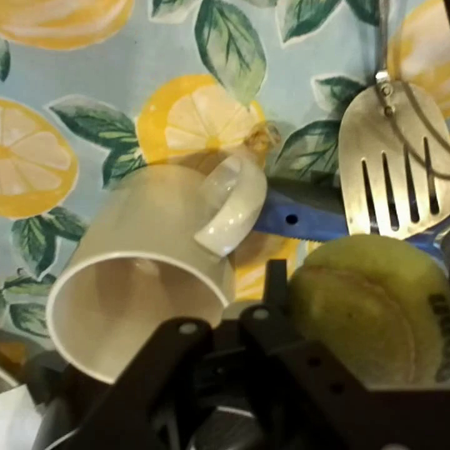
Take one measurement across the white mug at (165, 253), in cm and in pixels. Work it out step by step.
Physical size: about 12.8 cm
Edge pixels: (92, 377), (222, 160)
Size in the image = sqrt((222 - 92)^2 + (377 - 160)^2) = 253 px
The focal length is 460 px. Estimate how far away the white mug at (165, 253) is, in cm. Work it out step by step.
Distance from the camera = focal length * physical size / size in the image = 460 * 12.8 / 253 = 23.3 cm
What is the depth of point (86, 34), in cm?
23.0
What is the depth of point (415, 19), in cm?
23.8
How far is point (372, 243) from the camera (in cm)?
15.9
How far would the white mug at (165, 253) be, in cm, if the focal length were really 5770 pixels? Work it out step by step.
Distance from the camera = focal length * physical size / size in the image = 5770 * 12.8 / 253 = 291.9 cm
